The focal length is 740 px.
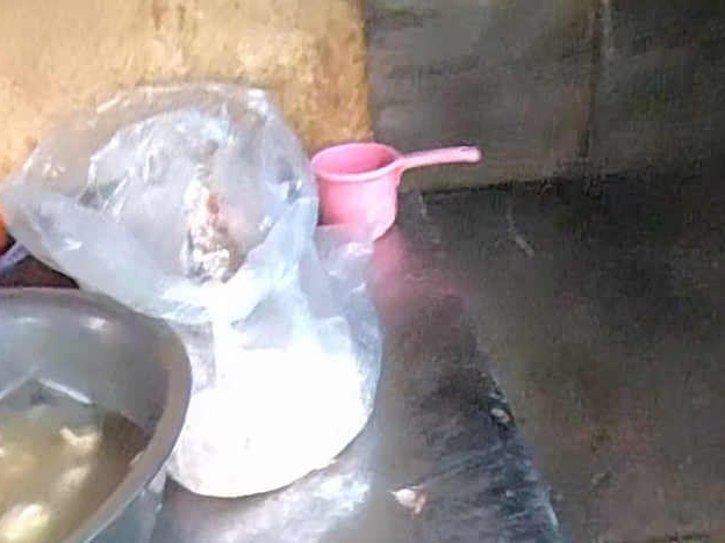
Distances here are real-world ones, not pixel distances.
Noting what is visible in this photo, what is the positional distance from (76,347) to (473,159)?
0.640 m

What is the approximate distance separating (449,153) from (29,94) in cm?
65.9

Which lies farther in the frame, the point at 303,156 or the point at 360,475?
the point at 303,156

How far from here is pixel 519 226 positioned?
4.081 ft

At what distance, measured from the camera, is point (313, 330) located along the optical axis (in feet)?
2.417

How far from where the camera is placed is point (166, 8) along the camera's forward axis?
1116 millimetres

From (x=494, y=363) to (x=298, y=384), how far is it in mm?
257

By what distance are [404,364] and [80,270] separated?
1.185 feet

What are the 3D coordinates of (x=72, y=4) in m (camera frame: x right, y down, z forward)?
(-0.420, -0.389, 1.095)

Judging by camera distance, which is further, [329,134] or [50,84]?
[329,134]

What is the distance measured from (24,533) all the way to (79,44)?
78.4 cm

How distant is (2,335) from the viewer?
2.424 feet

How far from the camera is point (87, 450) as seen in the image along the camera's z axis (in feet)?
2.228

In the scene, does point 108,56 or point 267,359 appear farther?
point 108,56

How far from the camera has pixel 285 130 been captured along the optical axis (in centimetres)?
97.1

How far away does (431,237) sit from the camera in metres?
1.271

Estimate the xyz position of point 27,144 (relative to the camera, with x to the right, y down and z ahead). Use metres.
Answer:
(-0.534, -0.203, 1.206)

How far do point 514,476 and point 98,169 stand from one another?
54.4cm

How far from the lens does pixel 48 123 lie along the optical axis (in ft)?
3.952

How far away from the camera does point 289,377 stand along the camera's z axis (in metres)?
0.720

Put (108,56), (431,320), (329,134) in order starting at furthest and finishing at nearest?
(329,134) → (108,56) → (431,320)

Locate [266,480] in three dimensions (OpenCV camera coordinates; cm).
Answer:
(-9.0, 19.7, 70.1)

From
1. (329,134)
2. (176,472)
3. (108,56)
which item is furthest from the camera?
(329,134)
